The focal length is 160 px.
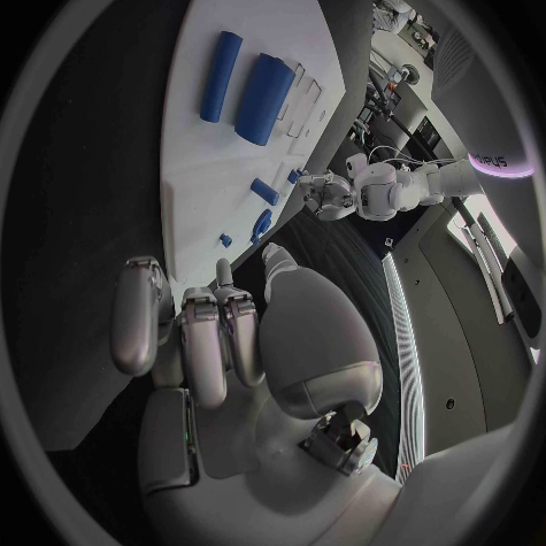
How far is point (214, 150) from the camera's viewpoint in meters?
0.116

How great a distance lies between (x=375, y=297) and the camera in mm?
1882

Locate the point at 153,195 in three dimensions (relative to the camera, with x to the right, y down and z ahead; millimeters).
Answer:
(-96, -50, 96)

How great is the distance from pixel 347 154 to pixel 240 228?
4.814 ft

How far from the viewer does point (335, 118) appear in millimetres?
337

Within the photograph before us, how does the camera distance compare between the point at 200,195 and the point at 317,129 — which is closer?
the point at 200,195

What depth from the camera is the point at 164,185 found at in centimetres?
9.3

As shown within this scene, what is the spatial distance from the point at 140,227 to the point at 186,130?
0.073m

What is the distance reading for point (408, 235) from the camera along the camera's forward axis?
2.794 m

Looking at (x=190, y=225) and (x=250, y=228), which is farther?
(x=250, y=228)

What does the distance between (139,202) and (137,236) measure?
0.026 metres

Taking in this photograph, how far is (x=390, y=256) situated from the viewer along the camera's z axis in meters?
3.234

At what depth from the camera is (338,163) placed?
4.126ft

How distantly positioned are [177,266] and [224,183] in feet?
0.280

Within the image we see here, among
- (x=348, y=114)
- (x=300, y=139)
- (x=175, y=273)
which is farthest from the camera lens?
(x=348, y=114)

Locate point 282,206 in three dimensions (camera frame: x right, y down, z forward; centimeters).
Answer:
(2.7, -15.2, 42.2)

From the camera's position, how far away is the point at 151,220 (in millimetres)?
106

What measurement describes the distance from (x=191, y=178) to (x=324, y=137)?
1.418 ft

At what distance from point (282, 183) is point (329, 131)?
0.805ft

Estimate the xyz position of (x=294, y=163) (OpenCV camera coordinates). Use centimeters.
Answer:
(4.7, -18.7, 29.8)

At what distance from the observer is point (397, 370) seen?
4.352 feet

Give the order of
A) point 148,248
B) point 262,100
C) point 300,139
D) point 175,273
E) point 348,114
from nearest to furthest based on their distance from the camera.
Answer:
point 262,100
point 148,248
point 175,273
point 300,139
point 348,114

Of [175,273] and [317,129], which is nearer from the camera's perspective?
[175,273]
